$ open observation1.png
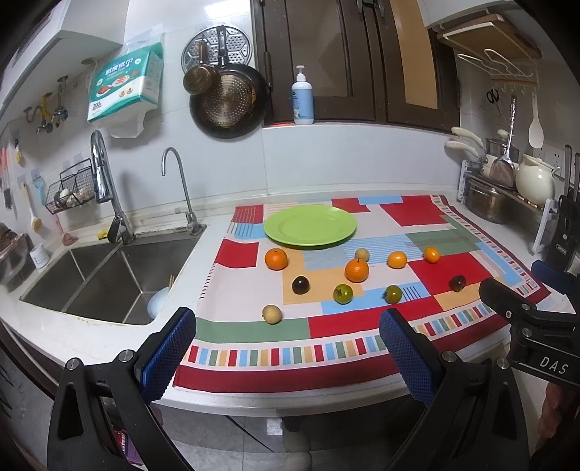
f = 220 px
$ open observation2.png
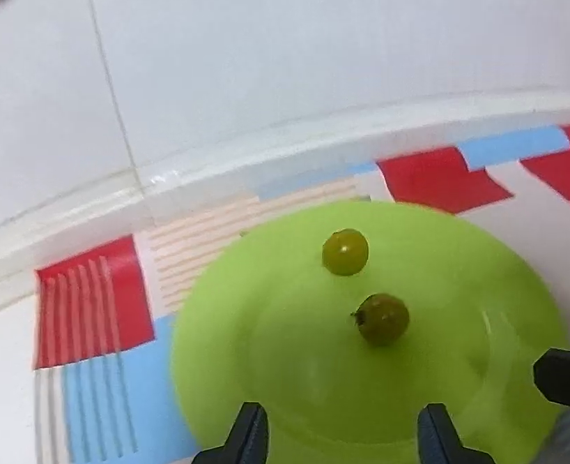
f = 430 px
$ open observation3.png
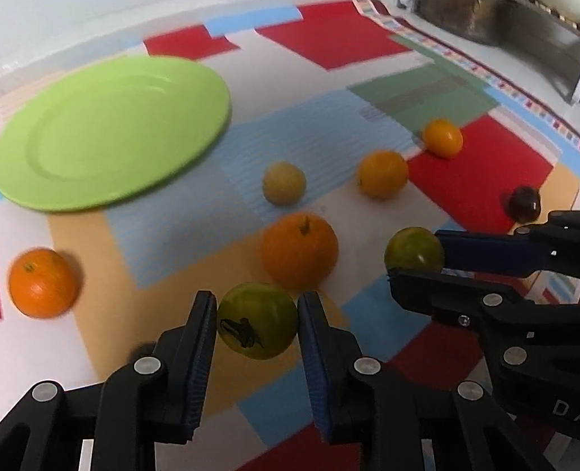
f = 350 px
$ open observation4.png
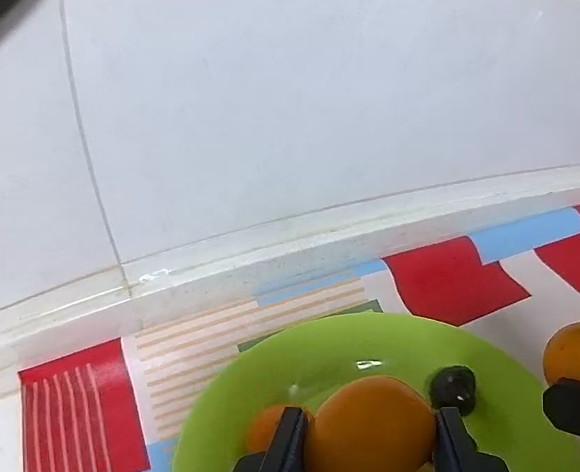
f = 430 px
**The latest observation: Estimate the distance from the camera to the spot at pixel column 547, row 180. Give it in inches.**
Somewhere near 14.7 in.

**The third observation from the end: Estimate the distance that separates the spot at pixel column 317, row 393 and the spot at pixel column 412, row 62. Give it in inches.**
I'd say 11.0 in.

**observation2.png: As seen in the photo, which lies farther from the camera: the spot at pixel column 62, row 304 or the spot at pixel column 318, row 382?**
The spot at pixel column 62, row 304 is the more distant one.

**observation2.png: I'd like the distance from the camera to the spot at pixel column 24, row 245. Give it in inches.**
Its depth is about 11.4 in.

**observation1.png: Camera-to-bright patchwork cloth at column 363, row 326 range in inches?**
Estimated at 10.8 in.

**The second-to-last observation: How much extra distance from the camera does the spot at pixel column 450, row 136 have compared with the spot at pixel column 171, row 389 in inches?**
It's 7.1 in farther away.

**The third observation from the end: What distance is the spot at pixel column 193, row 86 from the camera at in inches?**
Roughly 11.5 in from the viewpoint.

